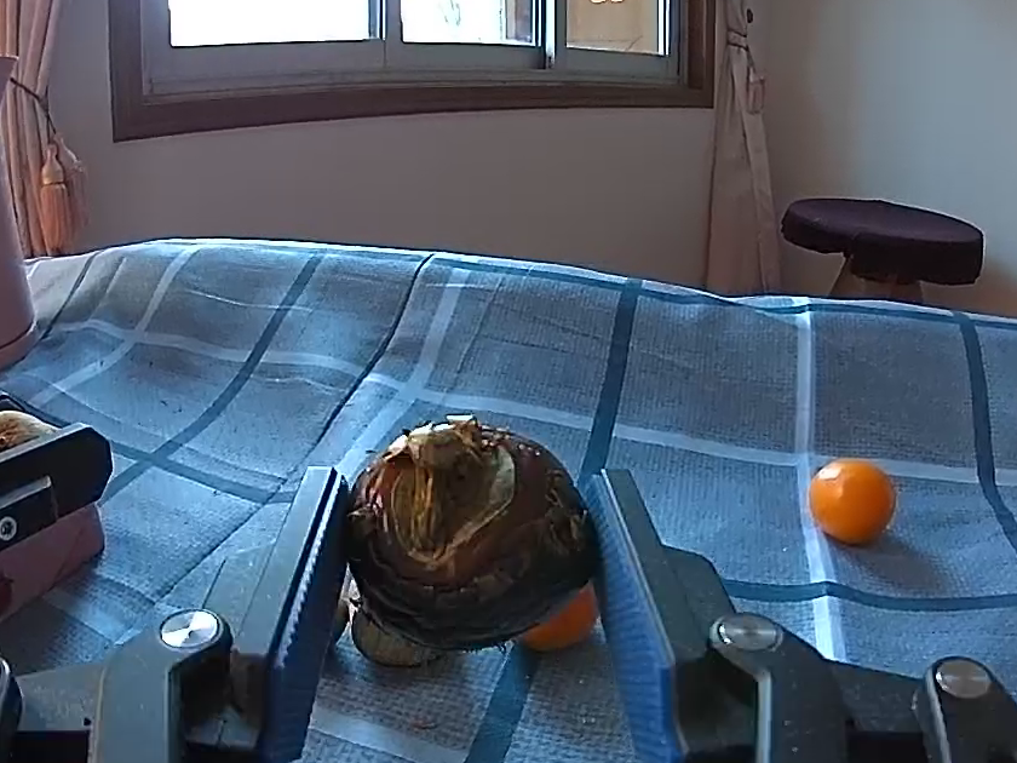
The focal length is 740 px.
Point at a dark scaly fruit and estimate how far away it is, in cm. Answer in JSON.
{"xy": [469, 534], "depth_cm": 10.2}
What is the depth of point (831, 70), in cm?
219.1
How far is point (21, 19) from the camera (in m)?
0.905
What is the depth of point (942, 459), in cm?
31.2
